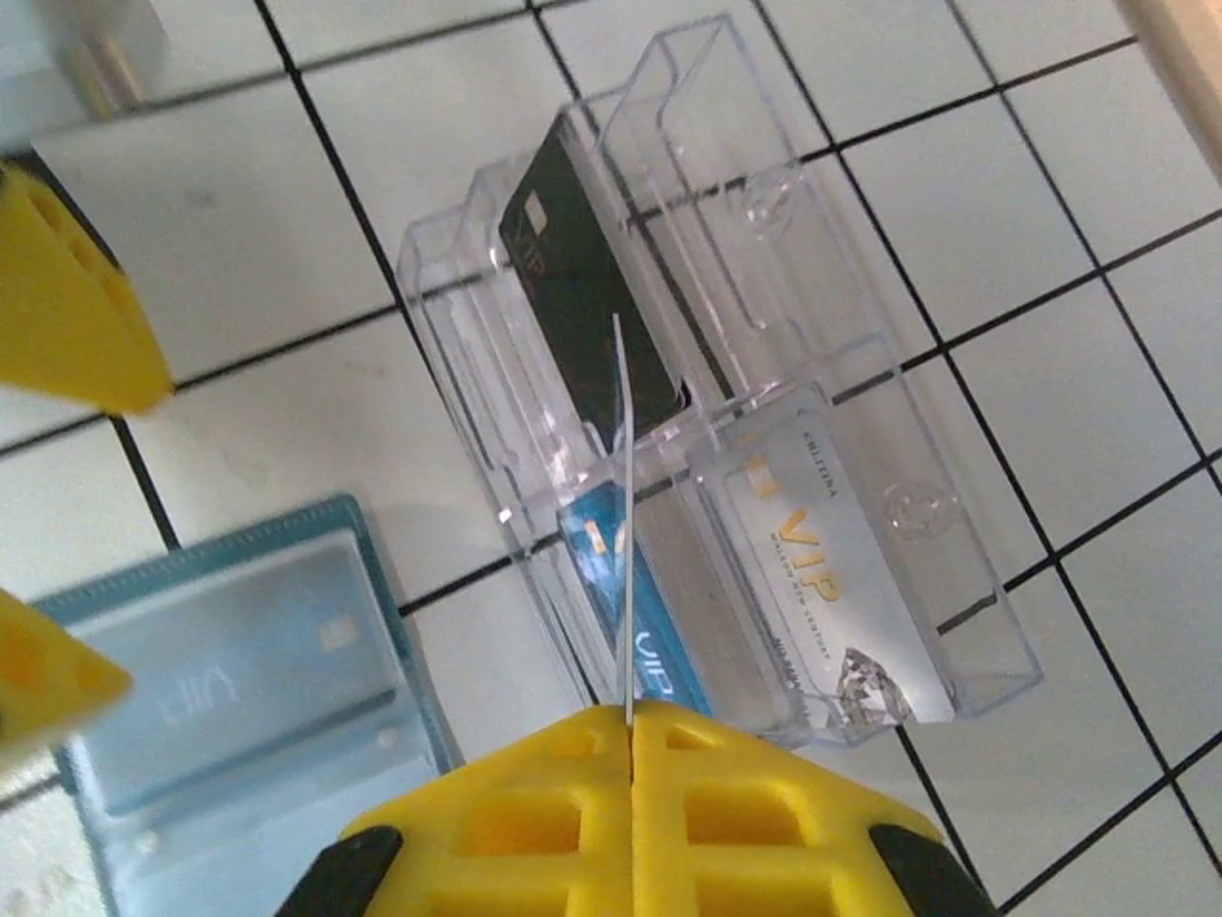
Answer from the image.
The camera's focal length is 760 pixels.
If motion from the white VIP card at (778, 491)'s position to the black card at (562, 256)'s position continued one more equal step, would it end up to the right or left of the black card at (562, 256)?
Answer: Left
Passing an item from the spot of the black card at (562, 256) to the spot of the white VIP card at (778, 491), which image direction does it move: left or right?
Answer: Right
